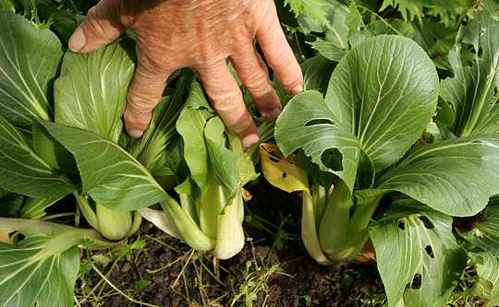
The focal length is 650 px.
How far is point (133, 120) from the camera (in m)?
0.67
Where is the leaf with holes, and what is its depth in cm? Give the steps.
Location: (384, 96)
Endpoints: (379, 170), (388, 36)
Size in the image = sqrt((388 - 379)**2 + (170 - 36)**2) = 134 px
Actual size ~ 13.3 cm
Depth = focal length * actual size / size in the image = 650 * 13.3 / 134 = 64.5 cm
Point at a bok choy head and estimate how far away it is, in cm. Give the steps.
Location: (209, 180)
Endpoints: (200, 84), (218, 257)
Size in the image = sqrt((218 - 200)**2 + (257 - 84)**2) = 174 px
Actual size ~ 18.1 cm
Depth = focal length * actual size / size in the image = 650 * 18.1 / 174 = 67.6 cm
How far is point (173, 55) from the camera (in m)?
0.59
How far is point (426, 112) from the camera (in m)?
0.64
